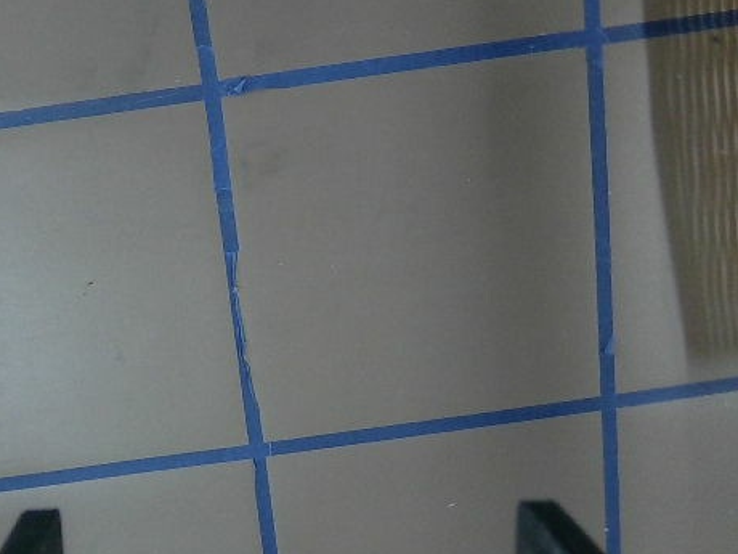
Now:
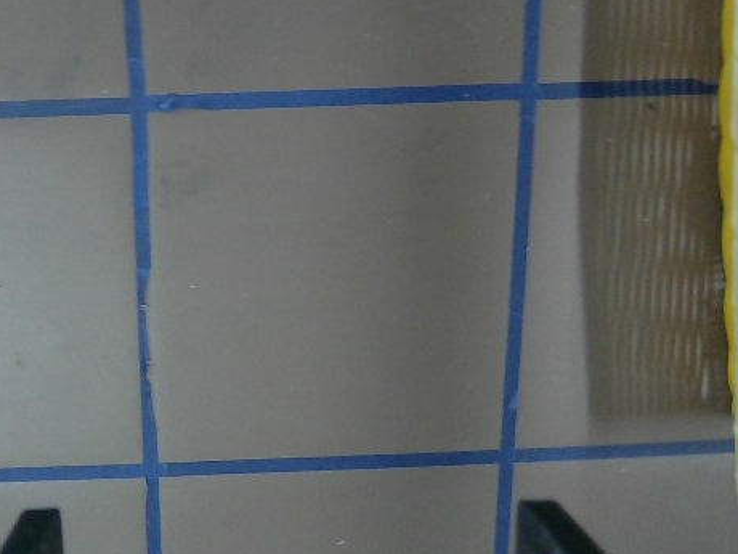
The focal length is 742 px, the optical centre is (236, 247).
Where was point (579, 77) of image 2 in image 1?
[642, 18]
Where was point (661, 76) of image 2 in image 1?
[723, 9]
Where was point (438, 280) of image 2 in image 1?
[522, 232]
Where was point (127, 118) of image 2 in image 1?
[201, 104]
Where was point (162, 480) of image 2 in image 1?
[270, 460]
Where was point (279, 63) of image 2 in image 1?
[346, 35]
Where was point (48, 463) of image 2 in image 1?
[154, 454]
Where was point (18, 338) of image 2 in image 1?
[115, 332]
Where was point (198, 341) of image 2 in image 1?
[290, 318]
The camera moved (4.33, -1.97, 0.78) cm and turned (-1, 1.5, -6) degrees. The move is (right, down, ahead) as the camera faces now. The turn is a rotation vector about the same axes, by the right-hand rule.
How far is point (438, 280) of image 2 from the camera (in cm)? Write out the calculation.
In image 1: (522, 232)
Lens distortion: small
With the camera's turn undone = (522, 232) rotated by (1, -1.5, 6) degrees = (501, 248)
Parallax in x = 501 - 438 = 63 px
Pixels from centre = 501 - 236 = 265 px
Depth = (focal length * move right - pixels from centre * move ahead) / parallax = (742 * 4.33 - 265 * 0.78) / 63 = (3212.86 - 206.7) / 63 = 3006.16 / 63 = 47.7 cm
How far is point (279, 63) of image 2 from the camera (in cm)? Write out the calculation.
In image 1: (346, 35)
Lens distortion: small
With the camera's turn undone = (346, 35) rotated by (1, -1.5, 6) degrees = (349, 33)
Parallax in x = 349 - 279 = 70 px
Pixels from centre = 349 - 236 = 113 px
Depth = (focal length * move right - pixels from centre * move ahead) / parallax = (742 * 4.33 - 113 * 0.78) / 70 = (3212.86 - 88.14) / 70 = 3124.72 / 70 = 44.6 cm
